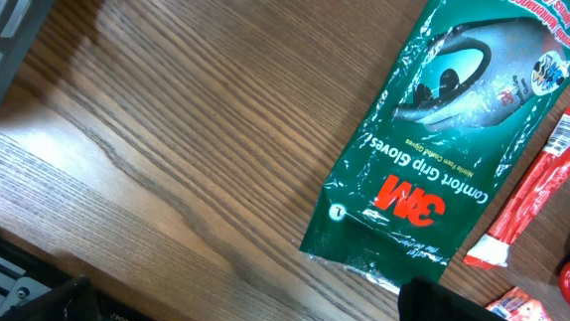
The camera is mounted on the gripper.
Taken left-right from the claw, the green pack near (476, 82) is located 6.5 inches to the right.
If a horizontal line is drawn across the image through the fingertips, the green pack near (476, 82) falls above it.
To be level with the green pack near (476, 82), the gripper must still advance 6.8 inches.
